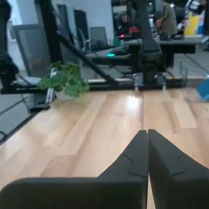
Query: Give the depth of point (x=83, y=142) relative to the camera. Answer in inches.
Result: 17.2 in
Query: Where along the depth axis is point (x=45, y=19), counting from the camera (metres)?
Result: 0.707 m
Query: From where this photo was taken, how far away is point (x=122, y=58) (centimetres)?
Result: 116.6 cm
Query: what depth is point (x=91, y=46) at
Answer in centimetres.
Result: 602.3 cm
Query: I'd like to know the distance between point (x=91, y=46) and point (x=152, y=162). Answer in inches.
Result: 245.6 in
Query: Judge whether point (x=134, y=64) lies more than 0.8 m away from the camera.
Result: Yep
